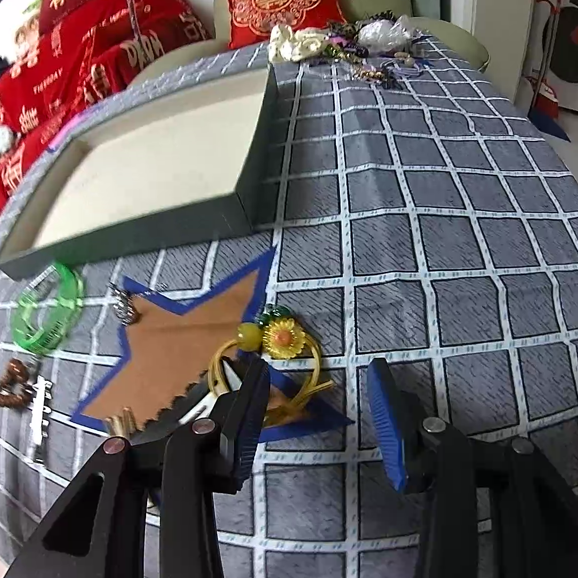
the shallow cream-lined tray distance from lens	0.224 meters
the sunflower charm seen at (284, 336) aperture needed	0.020 meters
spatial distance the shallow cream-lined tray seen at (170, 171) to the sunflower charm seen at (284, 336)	0.183 meters
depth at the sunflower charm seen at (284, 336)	0.139 meters
